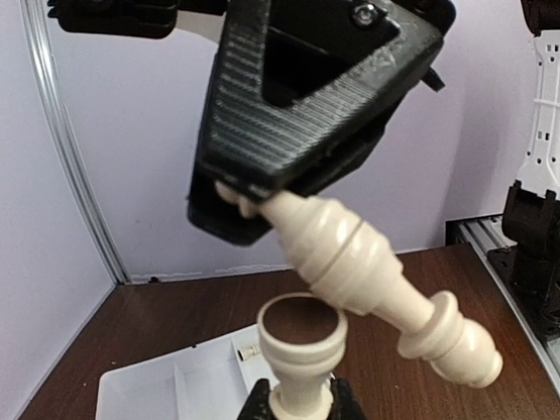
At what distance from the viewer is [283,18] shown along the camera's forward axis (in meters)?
0.088

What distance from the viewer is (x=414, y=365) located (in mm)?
334

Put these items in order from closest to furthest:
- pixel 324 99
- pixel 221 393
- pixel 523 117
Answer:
1. pixel 324 99
2. pixel 221 393
3. pixel 523 117

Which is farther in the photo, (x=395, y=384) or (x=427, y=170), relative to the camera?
(x=427, y=170)

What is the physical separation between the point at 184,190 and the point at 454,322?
2.033ft

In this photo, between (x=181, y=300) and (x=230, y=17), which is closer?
(x=230, y=17)

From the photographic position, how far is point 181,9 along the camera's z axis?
11.3 centimetres

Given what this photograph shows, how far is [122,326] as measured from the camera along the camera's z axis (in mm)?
529

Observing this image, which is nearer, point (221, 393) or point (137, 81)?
point (221, 393)

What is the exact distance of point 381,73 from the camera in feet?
0.225

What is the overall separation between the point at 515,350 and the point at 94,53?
2.668ft

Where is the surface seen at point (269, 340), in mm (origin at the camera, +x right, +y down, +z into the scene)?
(-2, 24, 60)

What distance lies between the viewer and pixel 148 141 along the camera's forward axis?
601 mm

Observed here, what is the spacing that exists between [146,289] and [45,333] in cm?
22.2

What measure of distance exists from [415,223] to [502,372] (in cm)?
34.4

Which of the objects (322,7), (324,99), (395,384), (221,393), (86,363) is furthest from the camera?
(86,363)

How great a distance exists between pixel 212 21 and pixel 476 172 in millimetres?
565

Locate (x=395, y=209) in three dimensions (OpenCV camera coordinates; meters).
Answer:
(0.206, -0.001, 0.586)

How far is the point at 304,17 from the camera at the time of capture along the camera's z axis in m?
0.086

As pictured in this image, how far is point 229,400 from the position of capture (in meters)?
0.346

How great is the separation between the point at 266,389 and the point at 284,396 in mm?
16

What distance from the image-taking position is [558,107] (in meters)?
0.270

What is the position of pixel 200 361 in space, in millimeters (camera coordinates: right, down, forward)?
(-104, 192, 397)
